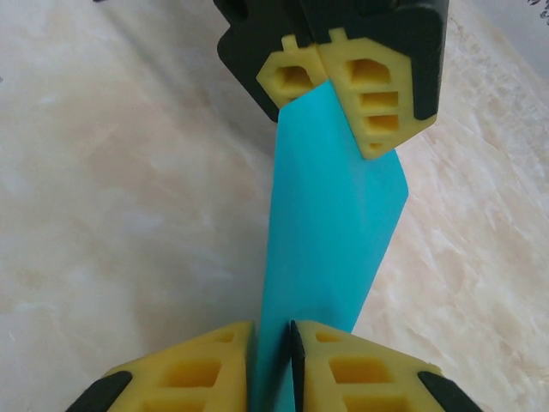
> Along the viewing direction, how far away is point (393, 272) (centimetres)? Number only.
16.2
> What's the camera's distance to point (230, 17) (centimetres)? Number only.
7.9
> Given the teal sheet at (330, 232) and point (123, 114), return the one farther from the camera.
point (123, 114)
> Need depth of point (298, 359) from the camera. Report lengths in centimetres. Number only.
7.6
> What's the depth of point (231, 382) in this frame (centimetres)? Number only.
6.0
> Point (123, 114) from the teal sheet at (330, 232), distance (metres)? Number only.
0.091
